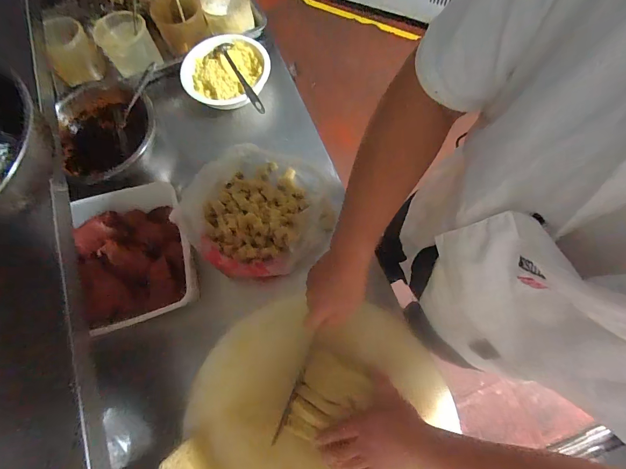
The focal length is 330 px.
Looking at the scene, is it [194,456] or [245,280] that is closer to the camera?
[194,456]

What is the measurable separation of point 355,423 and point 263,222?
1.376 ft

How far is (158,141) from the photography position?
87.6cm

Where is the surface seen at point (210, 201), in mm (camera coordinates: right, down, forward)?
(-229, -74, 731)

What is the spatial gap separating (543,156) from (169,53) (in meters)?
1.007

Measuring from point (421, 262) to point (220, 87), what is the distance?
66.4 centimetres

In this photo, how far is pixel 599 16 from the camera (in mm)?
199

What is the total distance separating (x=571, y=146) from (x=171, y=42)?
0.986 m

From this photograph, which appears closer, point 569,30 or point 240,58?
point 569,30

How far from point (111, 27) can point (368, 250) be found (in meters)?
0.846

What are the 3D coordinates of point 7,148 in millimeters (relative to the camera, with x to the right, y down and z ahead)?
(-510, -144, 548)

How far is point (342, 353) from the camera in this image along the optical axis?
2.060 feet

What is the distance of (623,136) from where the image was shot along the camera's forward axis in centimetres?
19.7

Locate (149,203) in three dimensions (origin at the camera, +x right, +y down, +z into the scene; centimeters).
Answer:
(-35.3, -6.8, 70.9)

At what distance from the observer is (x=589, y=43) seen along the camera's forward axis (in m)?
0.205

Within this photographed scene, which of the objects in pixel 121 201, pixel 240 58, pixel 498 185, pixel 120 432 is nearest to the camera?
pixel 498 185

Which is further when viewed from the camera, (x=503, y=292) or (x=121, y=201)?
(x=121, y=201)

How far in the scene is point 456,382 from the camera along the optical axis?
1391mm

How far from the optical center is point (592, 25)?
20.3 cm

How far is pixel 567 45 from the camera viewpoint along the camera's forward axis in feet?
0.725

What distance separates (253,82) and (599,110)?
2.560 ft

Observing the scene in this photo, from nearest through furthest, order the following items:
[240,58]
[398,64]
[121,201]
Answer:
[121,201], [240,58], [398,64]

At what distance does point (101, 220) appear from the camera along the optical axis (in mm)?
667
